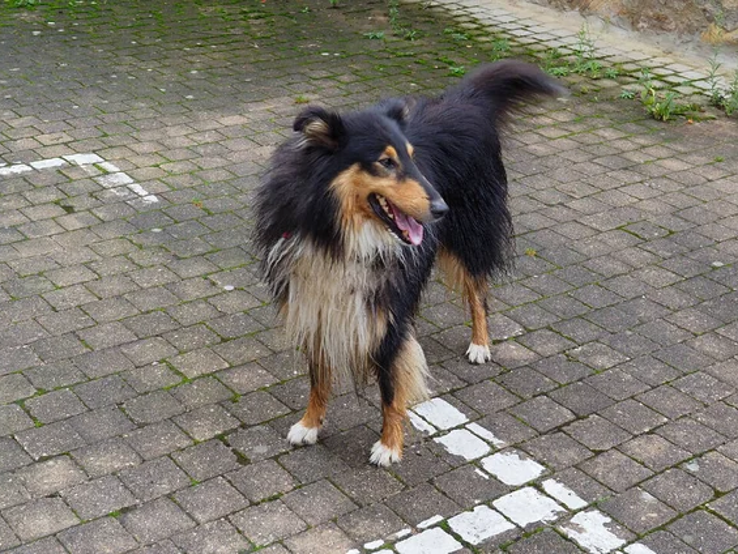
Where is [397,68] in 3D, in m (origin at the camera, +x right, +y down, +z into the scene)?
(0.29, -2.13, 10.27)

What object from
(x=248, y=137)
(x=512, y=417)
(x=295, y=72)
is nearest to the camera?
(x=512, y=417)

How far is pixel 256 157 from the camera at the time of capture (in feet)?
26.5

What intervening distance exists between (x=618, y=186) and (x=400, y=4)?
5.71 meters

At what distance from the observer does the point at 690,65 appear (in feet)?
34.5

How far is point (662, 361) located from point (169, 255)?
315cm

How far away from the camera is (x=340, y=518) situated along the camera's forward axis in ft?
14.3

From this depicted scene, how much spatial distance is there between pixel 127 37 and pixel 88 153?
358 centimetres

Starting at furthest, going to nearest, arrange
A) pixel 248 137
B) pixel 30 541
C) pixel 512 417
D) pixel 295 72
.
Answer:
pixel 295 72
pixel 248 137
pixel 512 417
pixel 30 541

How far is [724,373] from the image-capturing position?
552cm

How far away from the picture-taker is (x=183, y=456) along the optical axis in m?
4.72

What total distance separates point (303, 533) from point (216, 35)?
26.8 ft

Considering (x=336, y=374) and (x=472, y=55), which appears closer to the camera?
(x=336, y=374)

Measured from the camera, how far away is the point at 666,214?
7.39 m

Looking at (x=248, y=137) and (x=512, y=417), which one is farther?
(x=248, y=137)

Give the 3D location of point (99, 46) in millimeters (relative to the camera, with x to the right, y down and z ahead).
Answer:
(-2884, -2471, 10791)

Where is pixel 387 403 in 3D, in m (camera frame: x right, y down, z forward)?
(0.09, 0.59, 4.71)

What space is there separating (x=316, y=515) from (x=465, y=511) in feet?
2.16

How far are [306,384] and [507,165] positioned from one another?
137 inches

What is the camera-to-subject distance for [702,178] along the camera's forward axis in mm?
8008

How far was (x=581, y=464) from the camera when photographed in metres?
4.76

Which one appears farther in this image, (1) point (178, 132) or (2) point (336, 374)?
(1) point (178, 132)

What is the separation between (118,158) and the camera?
7.95 metres
